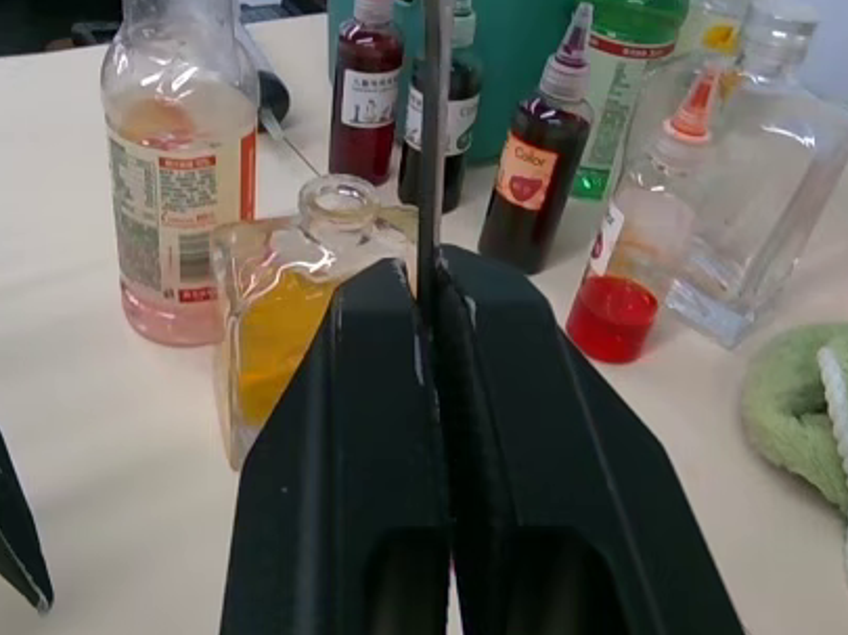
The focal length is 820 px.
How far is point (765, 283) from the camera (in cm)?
40.1
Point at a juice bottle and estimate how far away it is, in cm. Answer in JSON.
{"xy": [179, 82], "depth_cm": 30.5}
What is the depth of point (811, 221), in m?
0.395
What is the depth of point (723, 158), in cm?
34.9
